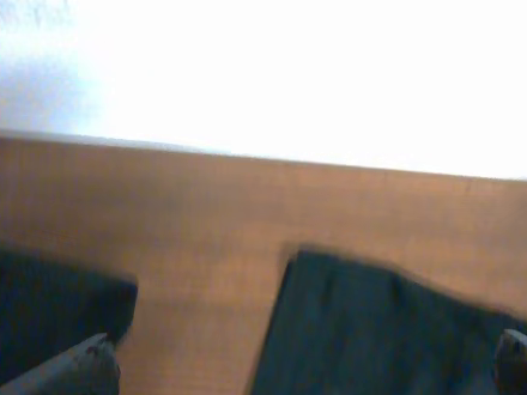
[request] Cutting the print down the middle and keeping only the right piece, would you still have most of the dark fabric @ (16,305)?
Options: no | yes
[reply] no
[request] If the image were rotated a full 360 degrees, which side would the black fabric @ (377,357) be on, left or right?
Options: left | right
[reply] right
